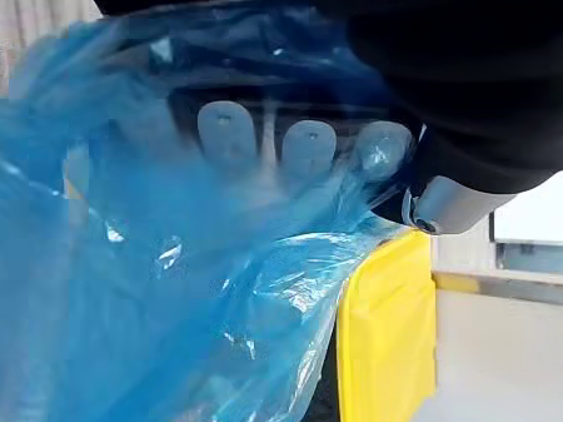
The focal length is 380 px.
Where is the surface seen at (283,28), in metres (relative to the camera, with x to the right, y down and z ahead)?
(0.000, -0.035, 0.071)

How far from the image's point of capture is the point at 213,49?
75 mm

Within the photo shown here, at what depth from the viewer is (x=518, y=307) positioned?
726 millimetres

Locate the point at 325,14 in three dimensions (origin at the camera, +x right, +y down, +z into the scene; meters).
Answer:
(0.008, -0.034, 0.063)

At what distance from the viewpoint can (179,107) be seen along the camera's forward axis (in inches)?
3.03

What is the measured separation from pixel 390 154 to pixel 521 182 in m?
0.026

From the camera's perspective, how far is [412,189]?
0.087 meters

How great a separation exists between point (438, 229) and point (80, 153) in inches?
3.95

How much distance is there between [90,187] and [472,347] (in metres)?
0.885

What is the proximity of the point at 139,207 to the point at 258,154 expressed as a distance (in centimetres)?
4.3

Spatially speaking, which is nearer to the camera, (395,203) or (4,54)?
(395,203)

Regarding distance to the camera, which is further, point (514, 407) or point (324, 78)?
point (514, 407)

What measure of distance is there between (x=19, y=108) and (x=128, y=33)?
0.189 ft

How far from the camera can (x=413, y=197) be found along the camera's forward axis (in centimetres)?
8.9

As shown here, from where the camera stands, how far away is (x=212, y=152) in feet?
0.274

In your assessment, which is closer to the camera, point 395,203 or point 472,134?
point 472,134

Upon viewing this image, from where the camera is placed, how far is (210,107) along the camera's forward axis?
2.81 inches

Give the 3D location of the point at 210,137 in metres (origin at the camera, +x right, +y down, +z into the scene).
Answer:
(-0.014, -0.015, 0.077)

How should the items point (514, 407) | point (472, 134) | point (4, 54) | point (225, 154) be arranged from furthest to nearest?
1. point (514, 407)
2. point (4, 54)
3. point (225, 154)
4. point (472, 134)

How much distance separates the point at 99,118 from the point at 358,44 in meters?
0.056

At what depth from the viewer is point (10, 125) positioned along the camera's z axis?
122mm

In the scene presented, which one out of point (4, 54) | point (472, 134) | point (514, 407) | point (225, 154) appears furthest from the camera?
point (514, 407)

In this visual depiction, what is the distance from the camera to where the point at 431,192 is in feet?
0.270
